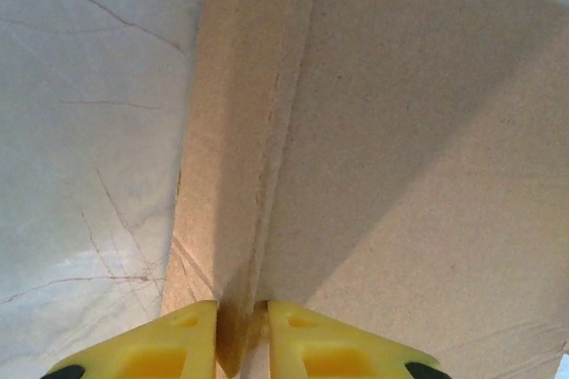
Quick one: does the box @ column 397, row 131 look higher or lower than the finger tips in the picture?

higher

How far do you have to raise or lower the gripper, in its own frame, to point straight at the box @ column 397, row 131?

up: 0.042 meters

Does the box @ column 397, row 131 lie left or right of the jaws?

right

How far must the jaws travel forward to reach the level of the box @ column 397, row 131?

0.015 meters

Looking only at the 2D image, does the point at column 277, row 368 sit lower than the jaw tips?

yes

